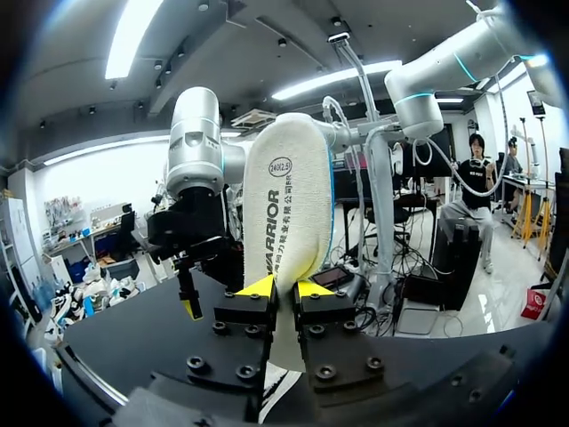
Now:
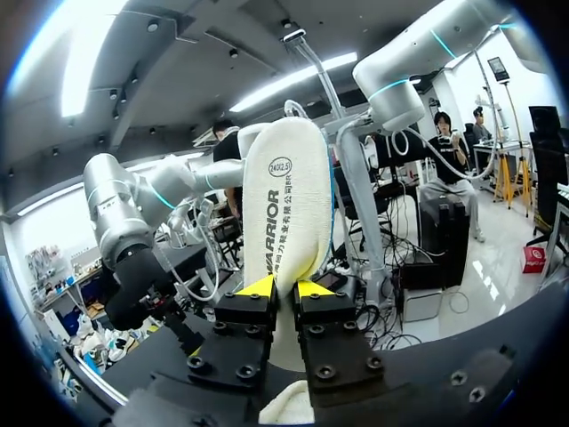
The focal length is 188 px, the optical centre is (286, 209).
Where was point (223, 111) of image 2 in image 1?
[265, 97]
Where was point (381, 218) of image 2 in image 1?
[399, 227]
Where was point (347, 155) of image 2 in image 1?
[374, 157]
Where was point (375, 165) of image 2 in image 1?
[399, 172]
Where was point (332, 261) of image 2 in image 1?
[343, 257]
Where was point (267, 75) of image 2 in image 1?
[312, 68]
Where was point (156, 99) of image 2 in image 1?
[200, 75]
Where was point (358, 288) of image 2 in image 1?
[362, 289]
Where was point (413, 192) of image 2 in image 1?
[433, 207]
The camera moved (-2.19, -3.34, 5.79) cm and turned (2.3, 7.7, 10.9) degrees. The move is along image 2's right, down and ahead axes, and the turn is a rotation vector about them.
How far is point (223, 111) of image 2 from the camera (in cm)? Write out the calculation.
Same point in image 1: (265, 97)
Lens distortion: too large to triangulate
Depth ≈ 426.5 cm
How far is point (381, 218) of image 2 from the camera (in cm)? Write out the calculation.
Same point in image 1: (399, 227)
Lens distortion: too large to triangulate
Depth ≈ 201.7 cm
